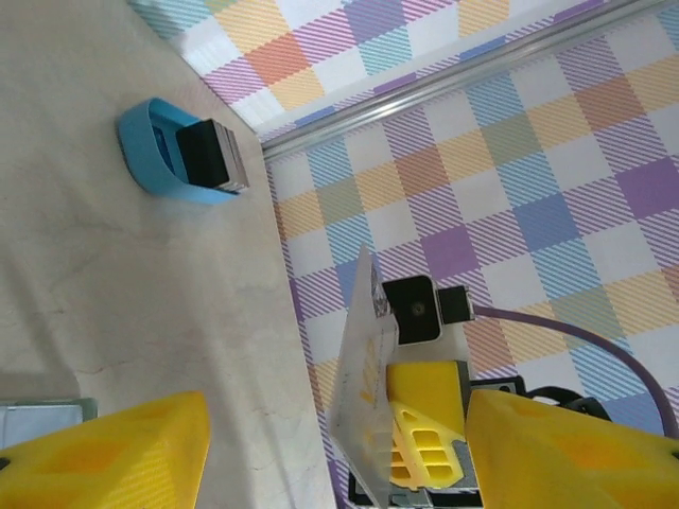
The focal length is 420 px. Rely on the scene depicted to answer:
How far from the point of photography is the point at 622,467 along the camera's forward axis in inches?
2.44

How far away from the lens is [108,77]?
450mm

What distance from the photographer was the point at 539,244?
74.8 cm

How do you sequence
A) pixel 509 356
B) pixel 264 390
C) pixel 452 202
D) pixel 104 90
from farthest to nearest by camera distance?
pixel 452 202 → pixel 509 356 → pixel 264 390 → pixel 104 90

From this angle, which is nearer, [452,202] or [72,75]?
[72,75]

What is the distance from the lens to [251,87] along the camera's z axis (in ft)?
2.490

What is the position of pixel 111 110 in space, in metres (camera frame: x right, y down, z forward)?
(-0.235, -0.154, 0.438)

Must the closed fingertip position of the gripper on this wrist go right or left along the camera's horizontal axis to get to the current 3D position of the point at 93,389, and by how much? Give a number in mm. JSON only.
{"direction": "left", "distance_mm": 182}

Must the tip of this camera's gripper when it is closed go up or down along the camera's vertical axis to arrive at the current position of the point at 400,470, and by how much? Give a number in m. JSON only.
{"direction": "down", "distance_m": 0.062}

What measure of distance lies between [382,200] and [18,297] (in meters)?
0.673

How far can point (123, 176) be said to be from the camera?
1.390 feet

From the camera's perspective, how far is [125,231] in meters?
0.401

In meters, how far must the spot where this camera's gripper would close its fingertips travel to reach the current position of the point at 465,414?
0.099

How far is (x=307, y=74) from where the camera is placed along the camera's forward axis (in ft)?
2.510

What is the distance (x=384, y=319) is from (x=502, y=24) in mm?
796

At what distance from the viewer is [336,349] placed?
816mm

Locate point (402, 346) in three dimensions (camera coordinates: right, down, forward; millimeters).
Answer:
(42, 55, 253)

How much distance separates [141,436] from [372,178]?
83.6cm

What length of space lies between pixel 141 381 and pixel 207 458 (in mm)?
113

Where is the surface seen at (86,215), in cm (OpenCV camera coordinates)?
(-21.5, -3.5, 36.0)

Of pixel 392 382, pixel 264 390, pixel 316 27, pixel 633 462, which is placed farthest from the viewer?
pixel 316 27

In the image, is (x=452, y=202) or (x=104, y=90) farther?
(x=452, y=202)

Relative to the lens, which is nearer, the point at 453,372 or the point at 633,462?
the point at 633,462

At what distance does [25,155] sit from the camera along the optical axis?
1.048 ft

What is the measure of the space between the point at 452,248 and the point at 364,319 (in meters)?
0.676

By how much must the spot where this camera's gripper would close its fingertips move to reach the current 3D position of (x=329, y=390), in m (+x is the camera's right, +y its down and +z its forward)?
(-0.008, 0.224, 0.706)

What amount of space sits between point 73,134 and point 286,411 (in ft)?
1.460
